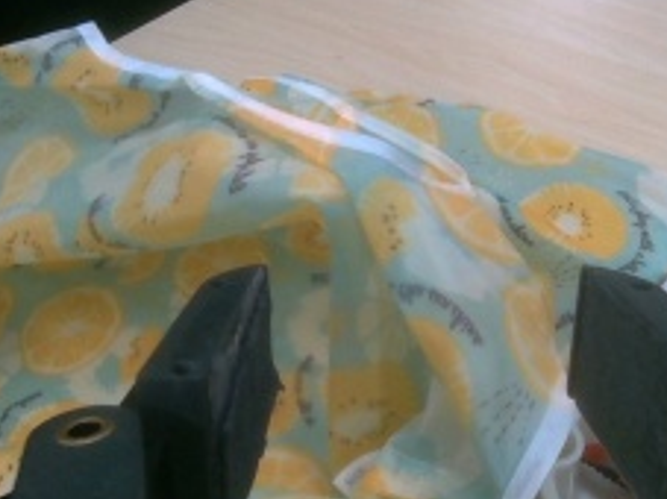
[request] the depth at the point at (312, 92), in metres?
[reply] 0.297 m
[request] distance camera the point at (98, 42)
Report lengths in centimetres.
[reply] 26.9 cm
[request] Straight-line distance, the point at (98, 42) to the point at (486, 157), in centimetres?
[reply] 17.4 cm
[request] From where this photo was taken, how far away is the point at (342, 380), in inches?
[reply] 8.0 in
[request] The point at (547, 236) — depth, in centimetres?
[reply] 25.9 cm
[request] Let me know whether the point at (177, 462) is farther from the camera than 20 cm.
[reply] No
